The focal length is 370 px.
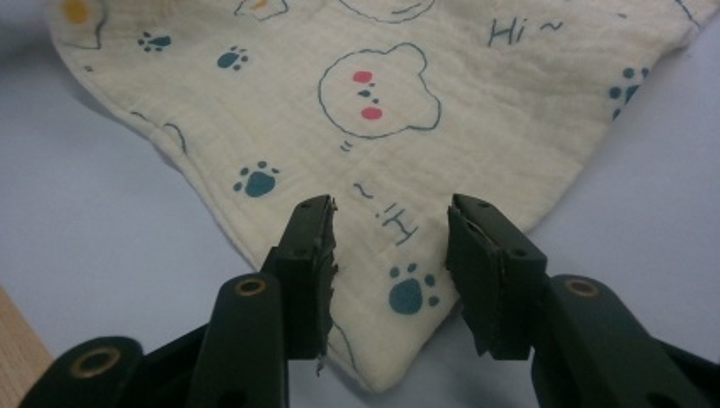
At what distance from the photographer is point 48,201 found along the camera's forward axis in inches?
5.46

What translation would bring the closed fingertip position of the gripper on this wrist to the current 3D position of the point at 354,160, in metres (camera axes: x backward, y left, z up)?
(-0.006, 0.011, 0.020)

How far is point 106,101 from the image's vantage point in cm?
16.2

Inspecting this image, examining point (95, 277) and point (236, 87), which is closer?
point (95, 277)

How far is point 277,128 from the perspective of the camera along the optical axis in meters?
0.145

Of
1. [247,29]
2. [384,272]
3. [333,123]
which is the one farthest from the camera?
[247,29]

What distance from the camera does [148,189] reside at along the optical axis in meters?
0.137

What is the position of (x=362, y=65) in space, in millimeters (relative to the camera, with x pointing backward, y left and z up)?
(-160, -1, 60)

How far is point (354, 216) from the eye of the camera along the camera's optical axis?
0.101 meters

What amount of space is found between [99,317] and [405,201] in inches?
3.93

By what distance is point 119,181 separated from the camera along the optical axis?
0.141 meters

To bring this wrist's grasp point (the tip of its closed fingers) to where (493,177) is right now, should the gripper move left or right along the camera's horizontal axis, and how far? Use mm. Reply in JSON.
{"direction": "right", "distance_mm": 29}

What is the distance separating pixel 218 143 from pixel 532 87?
0.374 ft

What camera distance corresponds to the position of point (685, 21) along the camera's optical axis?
0.477 ft

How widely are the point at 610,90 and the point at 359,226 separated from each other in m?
0.082

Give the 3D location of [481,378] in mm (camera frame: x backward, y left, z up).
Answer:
(-95, -32, -45)

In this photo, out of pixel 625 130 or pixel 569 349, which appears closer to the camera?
pixel 569 349

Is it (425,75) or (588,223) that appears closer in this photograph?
(588,223)

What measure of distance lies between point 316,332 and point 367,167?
57mm

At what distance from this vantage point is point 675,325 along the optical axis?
0.314 ft

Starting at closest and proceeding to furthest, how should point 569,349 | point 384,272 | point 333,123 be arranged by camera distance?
point 569,349 < point 384,272 < point 333,123

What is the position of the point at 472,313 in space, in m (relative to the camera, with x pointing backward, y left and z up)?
(-0.079, -0.024, -0.024)

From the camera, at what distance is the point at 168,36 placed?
18.2cm

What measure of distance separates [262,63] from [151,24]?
68 millimetres

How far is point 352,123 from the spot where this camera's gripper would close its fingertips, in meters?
0.049

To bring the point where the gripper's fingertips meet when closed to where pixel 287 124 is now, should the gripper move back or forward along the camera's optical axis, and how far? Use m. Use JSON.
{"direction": "forward", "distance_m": 0.032}

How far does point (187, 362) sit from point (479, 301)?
56 mm
